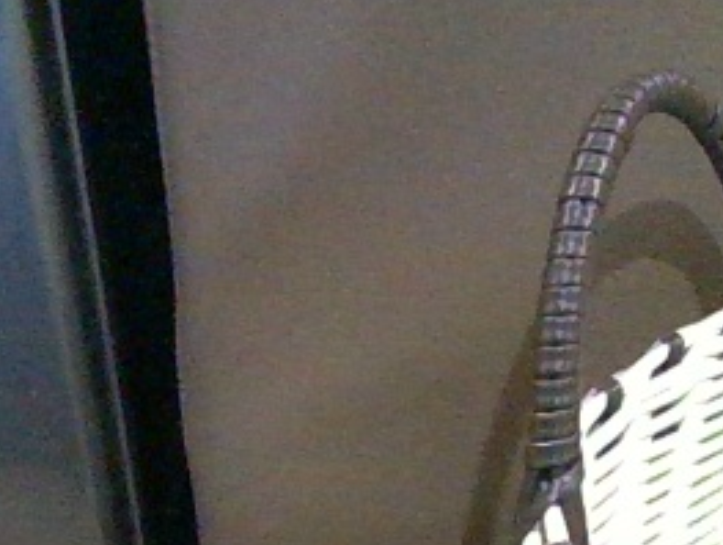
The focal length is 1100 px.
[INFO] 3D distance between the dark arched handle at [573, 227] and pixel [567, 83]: 10.5 cm
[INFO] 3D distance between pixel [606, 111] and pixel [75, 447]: 22.8 cm
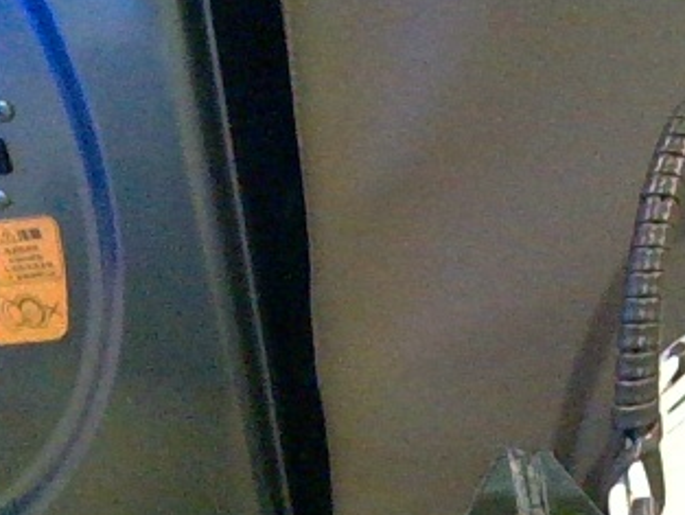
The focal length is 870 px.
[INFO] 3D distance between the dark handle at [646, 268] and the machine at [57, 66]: 21.7 cm
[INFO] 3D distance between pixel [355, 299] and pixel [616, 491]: 18.4 cm
